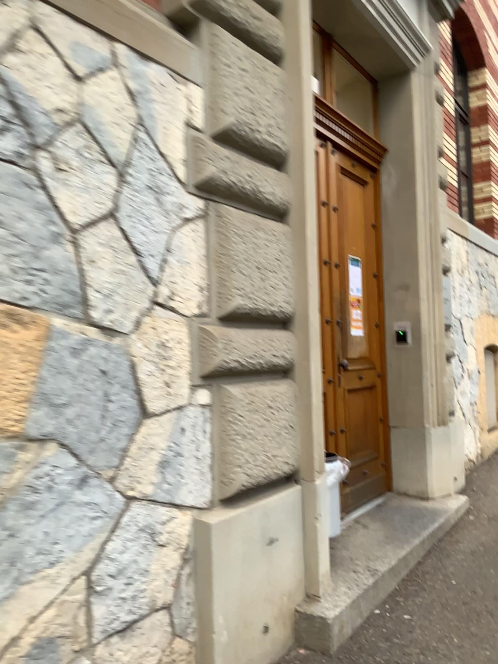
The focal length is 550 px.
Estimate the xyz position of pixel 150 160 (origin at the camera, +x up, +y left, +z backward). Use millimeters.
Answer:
(625, 371, -2092)

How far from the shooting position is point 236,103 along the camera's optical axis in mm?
2471

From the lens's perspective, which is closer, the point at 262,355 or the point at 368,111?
the point at 262,355

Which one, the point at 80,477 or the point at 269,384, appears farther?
the point at 269,384

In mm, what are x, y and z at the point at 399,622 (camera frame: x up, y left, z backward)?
(-1458, -742, -2689)

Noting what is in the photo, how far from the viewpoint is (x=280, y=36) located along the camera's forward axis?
272 centimetres

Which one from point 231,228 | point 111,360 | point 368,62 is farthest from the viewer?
point 368,62

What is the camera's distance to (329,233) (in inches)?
150

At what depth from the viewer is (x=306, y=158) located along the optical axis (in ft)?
9.28

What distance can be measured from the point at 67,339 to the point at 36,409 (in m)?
0.24

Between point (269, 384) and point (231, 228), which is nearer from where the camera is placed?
point (231, 228)

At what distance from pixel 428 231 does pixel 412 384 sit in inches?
49.1

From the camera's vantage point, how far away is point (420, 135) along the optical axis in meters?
4.39

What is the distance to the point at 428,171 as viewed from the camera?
4.41 m

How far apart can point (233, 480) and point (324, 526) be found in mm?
818

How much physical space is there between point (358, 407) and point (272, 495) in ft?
6.23

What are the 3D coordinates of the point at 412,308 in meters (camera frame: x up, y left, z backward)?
(0.13, -1.30, -4.35)

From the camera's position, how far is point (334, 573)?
289cm

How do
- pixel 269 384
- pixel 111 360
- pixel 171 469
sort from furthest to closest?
pixel 269 384 > pixel 171 469 > pixel 111 360

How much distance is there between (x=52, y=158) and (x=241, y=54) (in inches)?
47.5

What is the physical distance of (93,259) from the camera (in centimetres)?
186

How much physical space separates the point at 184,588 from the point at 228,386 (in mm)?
797

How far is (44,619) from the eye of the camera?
161cm
